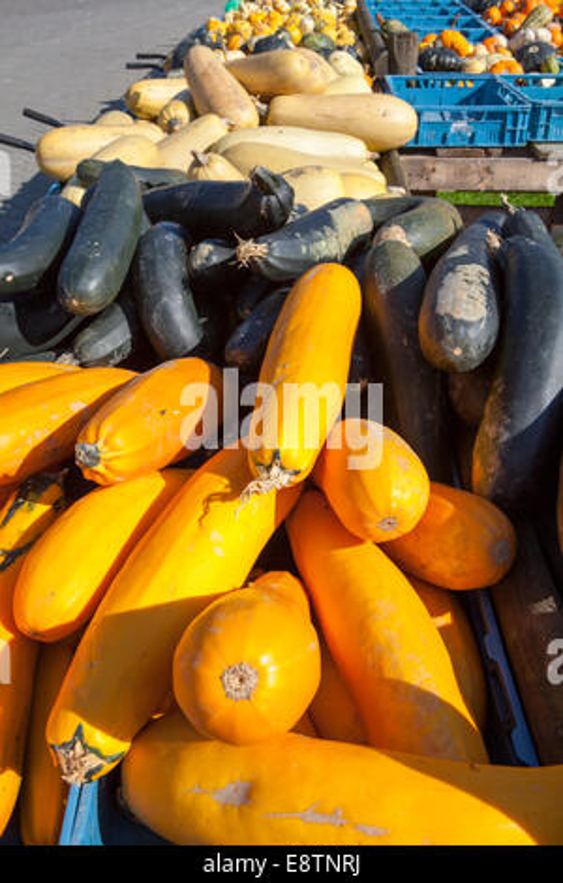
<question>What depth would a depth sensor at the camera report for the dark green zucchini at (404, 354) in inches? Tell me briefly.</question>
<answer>Somewhere near 42.4in.</answer>
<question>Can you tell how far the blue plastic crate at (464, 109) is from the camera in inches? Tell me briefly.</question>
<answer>Around 86.6in.</answer>
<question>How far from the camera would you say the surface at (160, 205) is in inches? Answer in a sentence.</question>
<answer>It's 57.0in away.</answer>
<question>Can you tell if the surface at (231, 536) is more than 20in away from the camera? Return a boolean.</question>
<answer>true</answer>
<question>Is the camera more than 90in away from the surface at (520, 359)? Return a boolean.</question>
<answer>false</answer>
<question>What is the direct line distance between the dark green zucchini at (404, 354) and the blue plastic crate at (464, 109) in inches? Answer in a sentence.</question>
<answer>It's about 53.5in.</answer>
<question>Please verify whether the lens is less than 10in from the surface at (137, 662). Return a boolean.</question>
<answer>false</answer>
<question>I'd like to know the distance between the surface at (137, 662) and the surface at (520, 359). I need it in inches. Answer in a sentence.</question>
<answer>The distance is about 19.7in.</answer>
